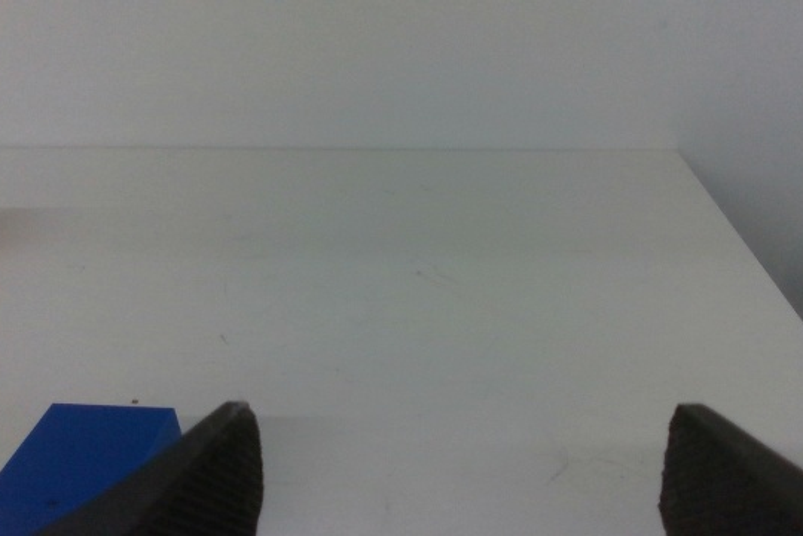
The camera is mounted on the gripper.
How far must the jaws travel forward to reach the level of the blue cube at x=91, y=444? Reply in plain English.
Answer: Along the gripper's pointing direction, the blue cube at x=91, y=444 lies ahead of the fingertips by 4.3 in.
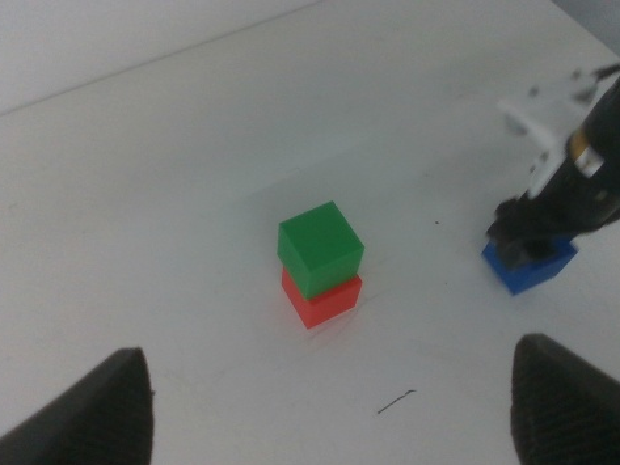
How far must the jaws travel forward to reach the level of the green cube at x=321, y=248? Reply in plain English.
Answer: Along the gripper's pointing direction, the green cube at x=321, y=248 lies ahead of the fingertips by 12.2 in.
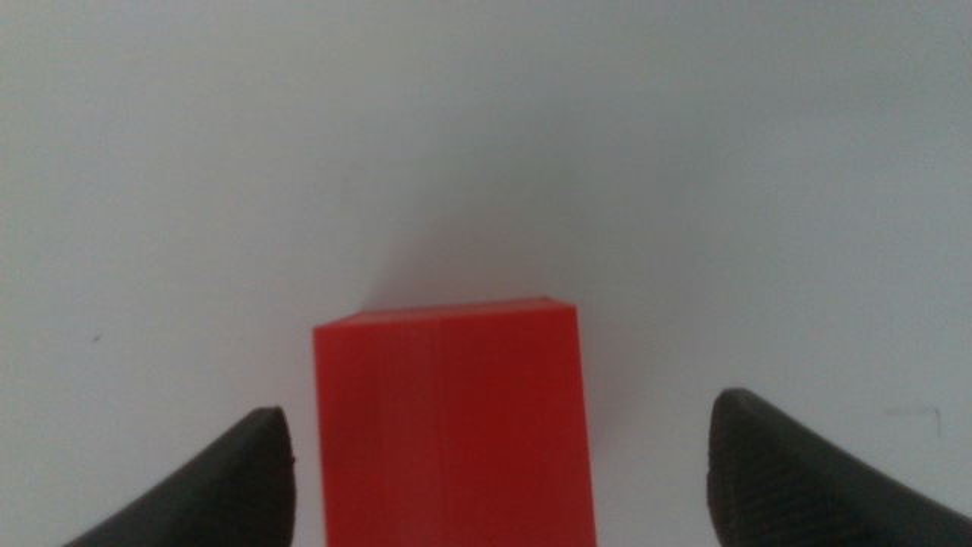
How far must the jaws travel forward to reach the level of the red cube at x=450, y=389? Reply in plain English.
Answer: Along the gripper's pointing direction, the red cube at x=450, y=389 lies ahead of the fingertips by 0.8 in.
